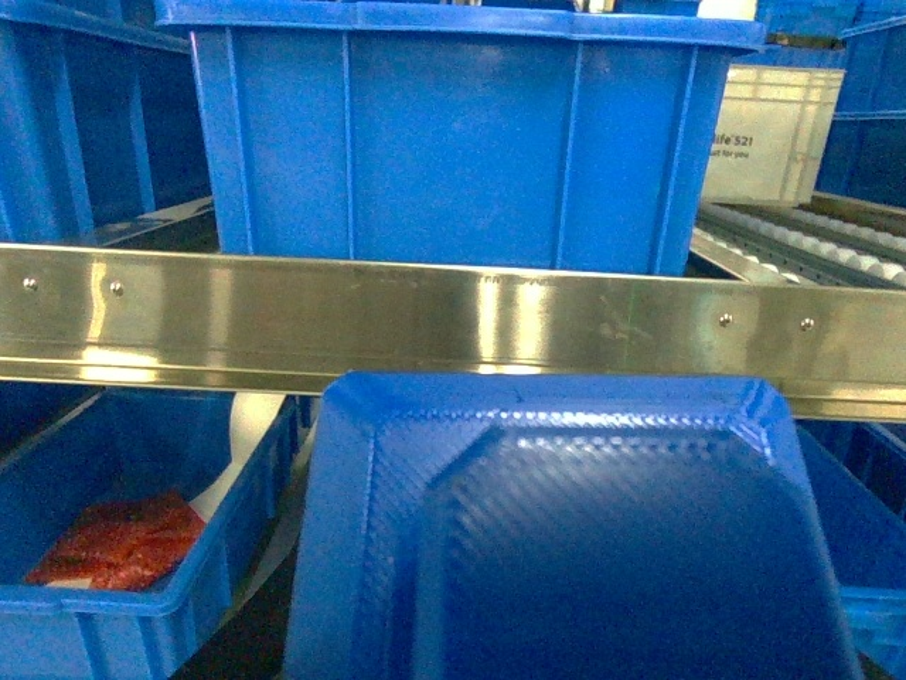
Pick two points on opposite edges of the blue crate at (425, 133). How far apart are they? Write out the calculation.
True size ~ 30.2 cm
Edge pixels: (204, 123), (709, 146)
Apparent size = sqrt((709 - 204)**2 + (146 - 123)**2) = 506 px
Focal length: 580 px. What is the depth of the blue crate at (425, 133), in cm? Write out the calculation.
Distance = focal length * true size / apparent size = 580 * 30.2 / 506 = 34.6 cm
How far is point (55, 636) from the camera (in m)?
0.59
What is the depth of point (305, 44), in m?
0.32
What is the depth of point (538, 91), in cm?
32.8
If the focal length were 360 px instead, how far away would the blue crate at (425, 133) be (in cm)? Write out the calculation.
Distance = focal length * true size / apparent size = 360 * 30.2 / 506 = 21.5 cm
